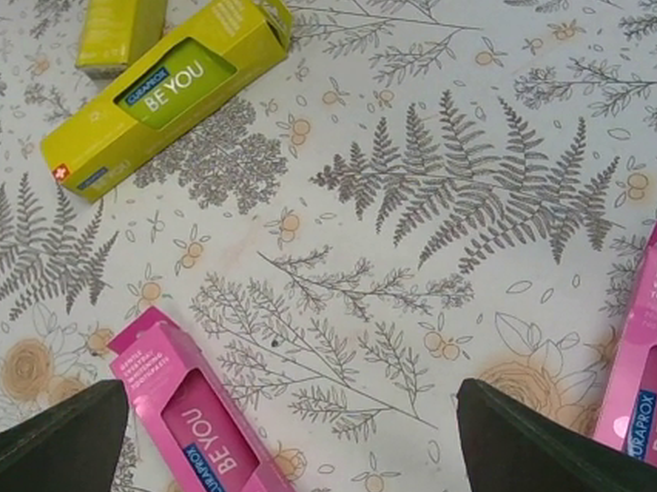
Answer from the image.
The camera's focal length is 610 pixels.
(1) does the gripper need to shift left to line up with the yellow toothpaste box at (238, 37)
(A) No
(B) Yes
Solution: B
(2) What advance is still needed to bring the fingertips level with the yellow toothpaste box at (238, 37)?
(A) 265mm
(B) 127mm
(C) 553mm
(D) 1156mm
Solution: A
